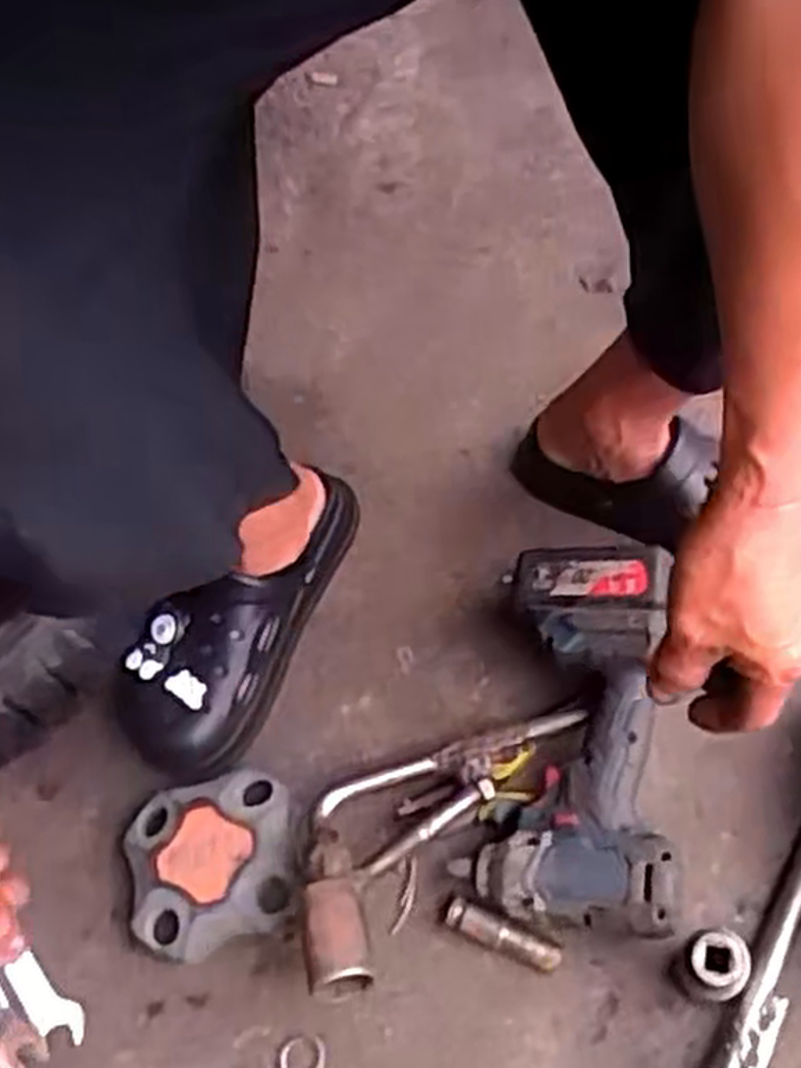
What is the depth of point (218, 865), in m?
0.697
